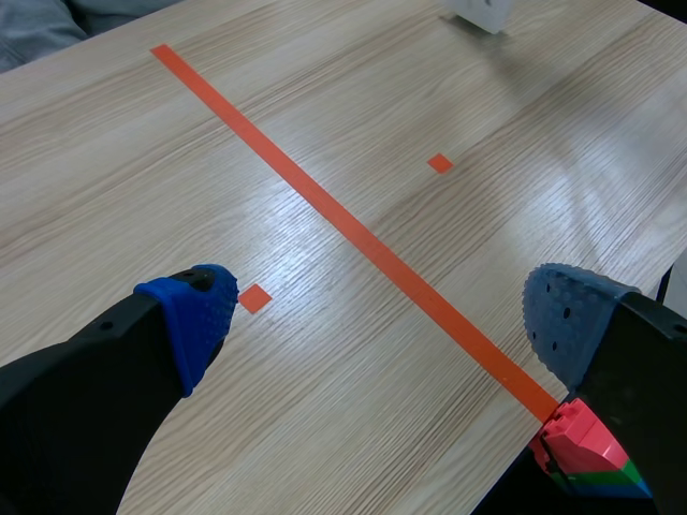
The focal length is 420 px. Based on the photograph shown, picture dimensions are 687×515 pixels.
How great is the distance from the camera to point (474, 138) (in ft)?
1.383

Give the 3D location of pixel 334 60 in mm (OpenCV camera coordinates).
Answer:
(-14, -232, 473)

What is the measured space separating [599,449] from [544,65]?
421 mm

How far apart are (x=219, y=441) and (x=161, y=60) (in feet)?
1.340

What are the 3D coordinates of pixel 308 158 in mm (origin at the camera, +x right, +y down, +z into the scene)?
(-37, -102, 401)

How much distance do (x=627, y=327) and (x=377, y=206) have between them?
30.4 centimetres

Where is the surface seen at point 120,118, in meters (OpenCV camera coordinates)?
(-0.226, -0.148, 0.418)

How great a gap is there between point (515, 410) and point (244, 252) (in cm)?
23.8

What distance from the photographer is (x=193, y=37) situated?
484mm

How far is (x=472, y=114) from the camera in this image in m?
0.439

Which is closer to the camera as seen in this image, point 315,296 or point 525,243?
point 315,296

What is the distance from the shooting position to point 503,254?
0.357 meters

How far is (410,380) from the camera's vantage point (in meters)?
0.302

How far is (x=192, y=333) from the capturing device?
9.6 cm

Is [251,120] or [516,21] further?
[516,21]

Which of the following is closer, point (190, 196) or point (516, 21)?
point (190, 196)

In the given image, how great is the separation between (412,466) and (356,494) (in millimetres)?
40

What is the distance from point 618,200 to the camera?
0.390 m

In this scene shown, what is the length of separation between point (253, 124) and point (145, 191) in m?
0.123

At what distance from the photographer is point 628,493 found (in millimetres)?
242

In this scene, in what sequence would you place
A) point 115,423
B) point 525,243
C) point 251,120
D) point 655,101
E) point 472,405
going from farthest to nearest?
point 655,101 → point 251,120 → point 525,243 → point 472,405 → point 115,423

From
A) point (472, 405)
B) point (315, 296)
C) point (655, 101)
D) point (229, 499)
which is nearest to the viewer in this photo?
point (229, 499)

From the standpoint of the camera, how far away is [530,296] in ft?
0.362
